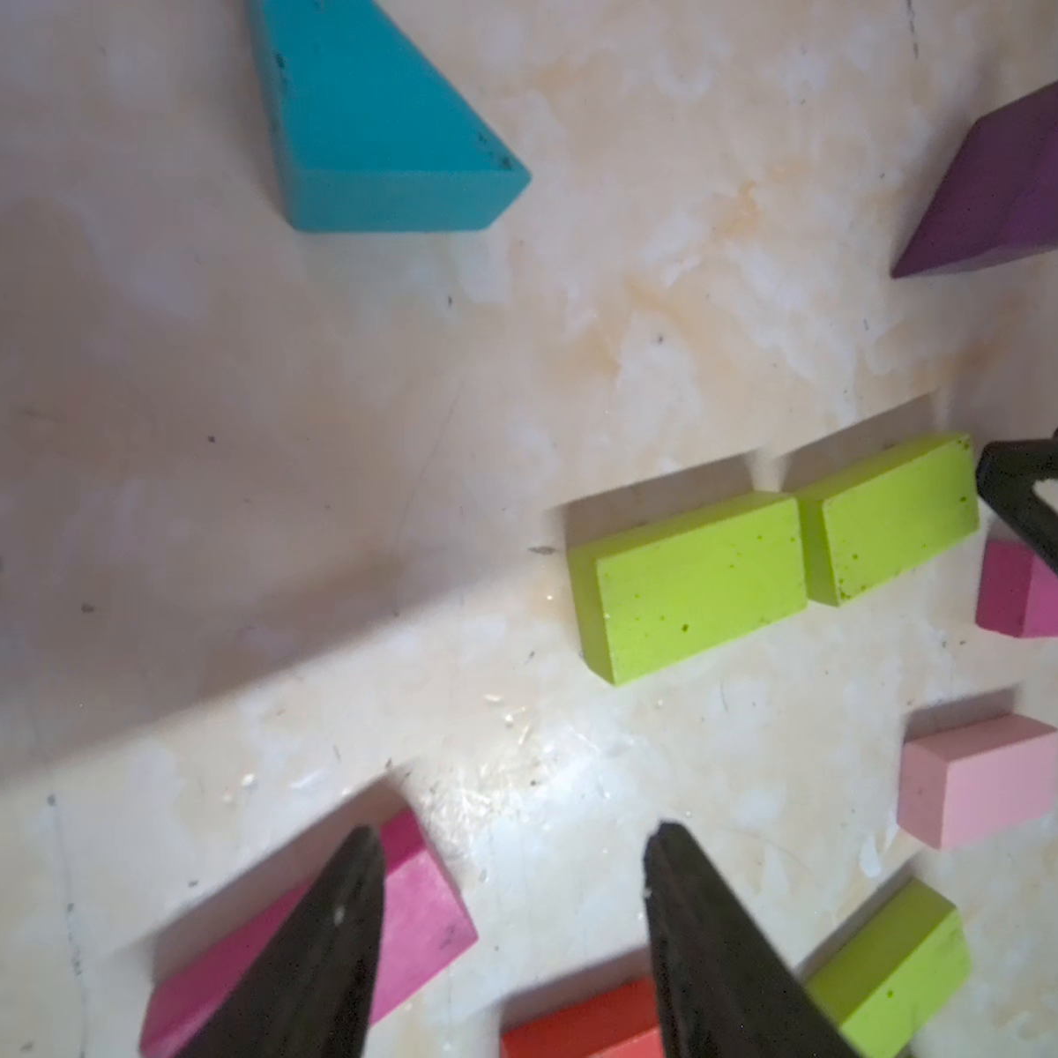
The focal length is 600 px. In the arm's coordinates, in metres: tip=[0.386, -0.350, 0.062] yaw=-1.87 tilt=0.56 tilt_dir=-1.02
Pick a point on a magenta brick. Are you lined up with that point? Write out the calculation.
Magenta brick: at (417, 908)
Going straight down, the gripper lands at: (436, 742)
Gap right in the image ≈ -0.007 m
Gap up in the image ≈ -0.027 m
Image right, in the arm's axes = (cos(yaw), sin(yaw)) = (cos(-1.87), sin(-1.87)) = (-0.295, -0.956)
Image up, in the arm's axes = (-sin(yaw), cos(yaw)) = (0.956, -0.295)
Move = gap right * image right + gap up * image up = -0.007 * (-0.295, -0.956) + (-0.027) * (0.956, -0.295) = (-0.024, 0.015) m
Target = tip + move = (0.386, -0.350) + (-0.024, 0.015) = (0.362, -0.335) m
Length of the move = sqrt((-0.024)^2 + 0.015^2) = 0.028 m
Lined up (within 0.02 m)? 0.028 >= 0.02, so no
